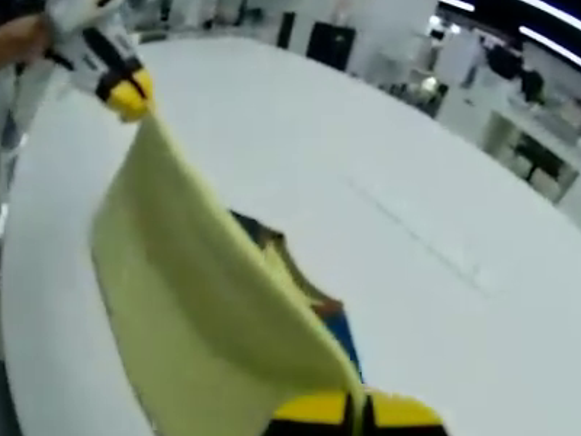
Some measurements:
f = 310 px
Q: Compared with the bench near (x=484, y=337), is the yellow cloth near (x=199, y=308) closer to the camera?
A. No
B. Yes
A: B
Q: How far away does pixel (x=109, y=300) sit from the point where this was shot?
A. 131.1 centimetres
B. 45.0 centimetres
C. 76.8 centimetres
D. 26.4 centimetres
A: D
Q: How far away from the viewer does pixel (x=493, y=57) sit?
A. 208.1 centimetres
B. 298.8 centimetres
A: B
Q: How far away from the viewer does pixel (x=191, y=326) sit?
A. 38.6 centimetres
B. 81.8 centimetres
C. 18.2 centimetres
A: C
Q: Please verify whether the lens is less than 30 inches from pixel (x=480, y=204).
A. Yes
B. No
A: A
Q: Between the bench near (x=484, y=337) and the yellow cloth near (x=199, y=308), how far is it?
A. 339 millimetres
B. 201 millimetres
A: A
